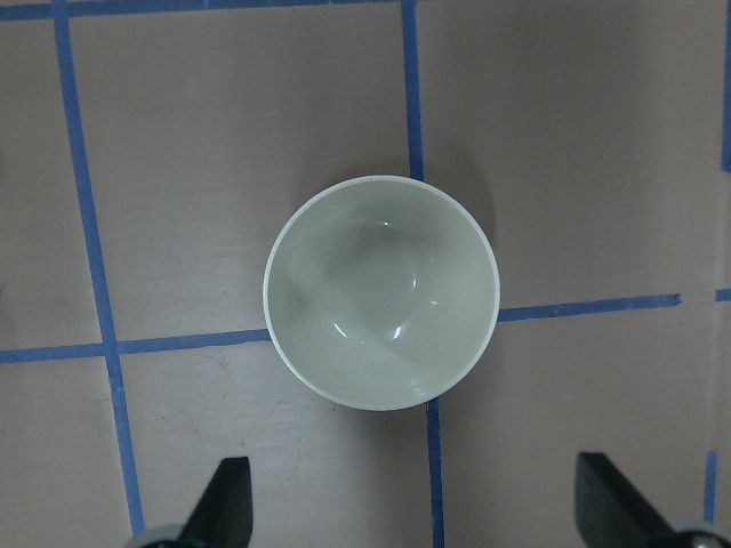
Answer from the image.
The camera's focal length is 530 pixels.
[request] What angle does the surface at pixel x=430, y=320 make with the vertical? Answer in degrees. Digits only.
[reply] 31
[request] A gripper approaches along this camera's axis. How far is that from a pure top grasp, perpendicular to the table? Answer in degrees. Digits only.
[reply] 10
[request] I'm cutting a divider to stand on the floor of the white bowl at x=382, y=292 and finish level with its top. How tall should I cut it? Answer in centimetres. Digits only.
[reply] 6.9
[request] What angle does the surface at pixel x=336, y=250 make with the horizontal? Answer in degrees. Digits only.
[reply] 1
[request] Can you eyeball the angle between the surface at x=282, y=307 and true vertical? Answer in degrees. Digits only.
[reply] 12
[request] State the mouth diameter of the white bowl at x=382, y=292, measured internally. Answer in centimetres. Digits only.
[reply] 14.4
